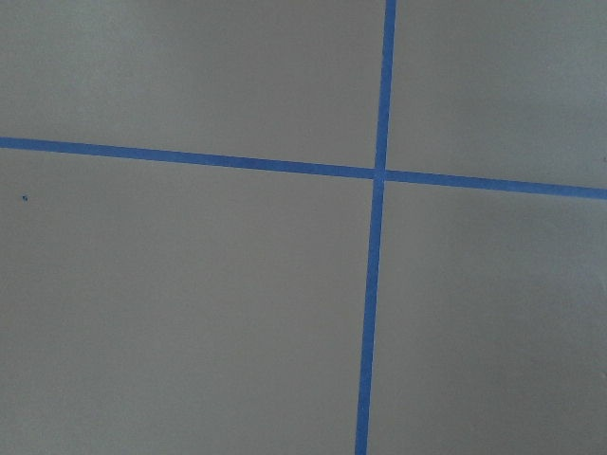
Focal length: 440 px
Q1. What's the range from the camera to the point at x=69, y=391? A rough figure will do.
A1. About 37 centimeters

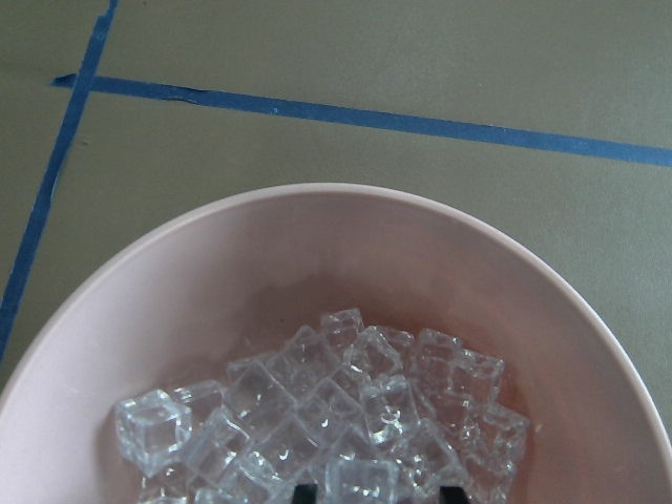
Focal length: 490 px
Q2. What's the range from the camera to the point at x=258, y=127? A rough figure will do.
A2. About 27 centimeters

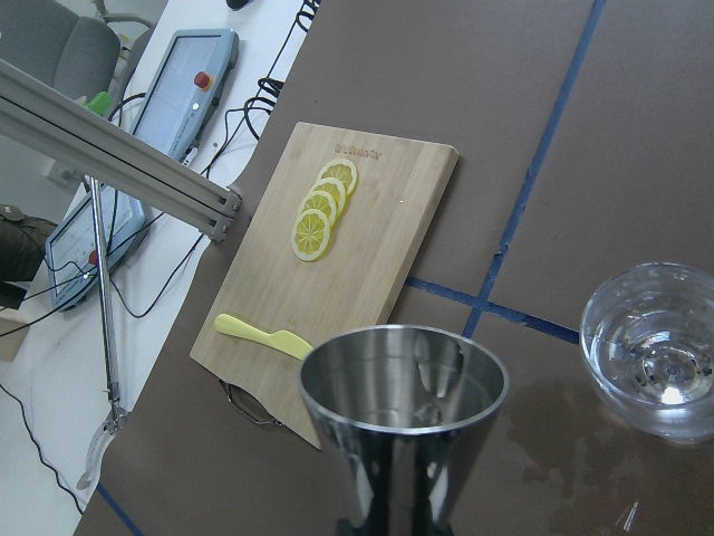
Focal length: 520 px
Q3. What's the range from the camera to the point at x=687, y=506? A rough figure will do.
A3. About 35 centimeters

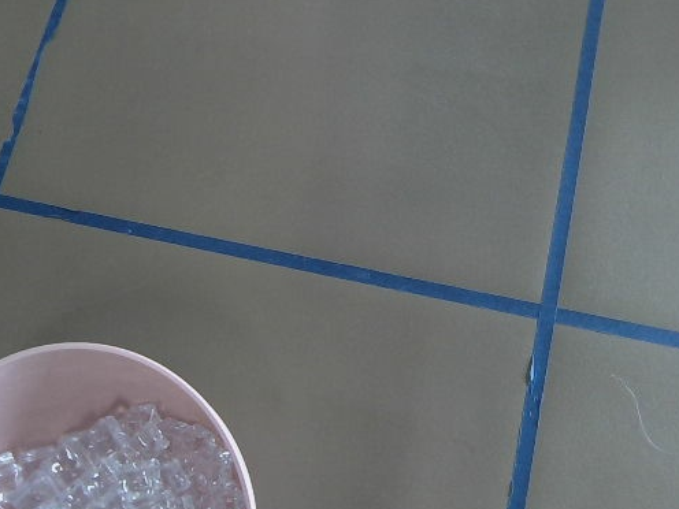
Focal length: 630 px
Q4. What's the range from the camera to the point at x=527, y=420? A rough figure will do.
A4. About 40 centimeters

